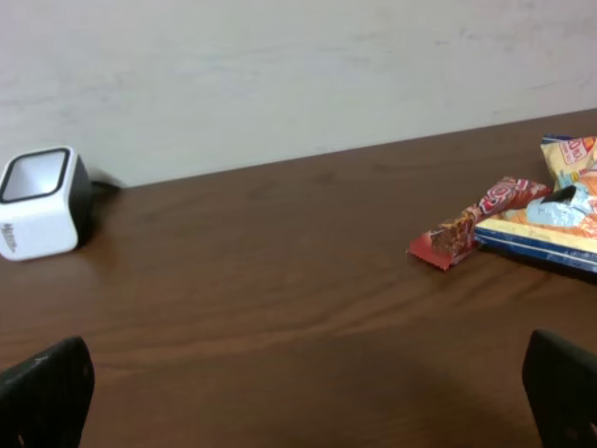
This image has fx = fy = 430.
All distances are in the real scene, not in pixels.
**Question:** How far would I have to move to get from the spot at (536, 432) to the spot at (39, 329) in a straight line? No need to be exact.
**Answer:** 15 in

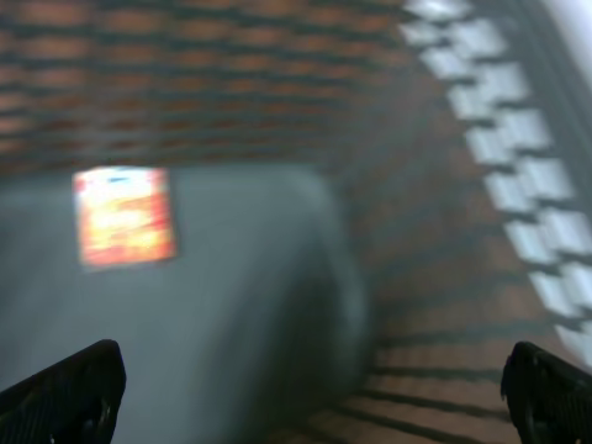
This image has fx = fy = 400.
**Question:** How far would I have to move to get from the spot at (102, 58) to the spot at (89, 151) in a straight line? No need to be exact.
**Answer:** 4 in

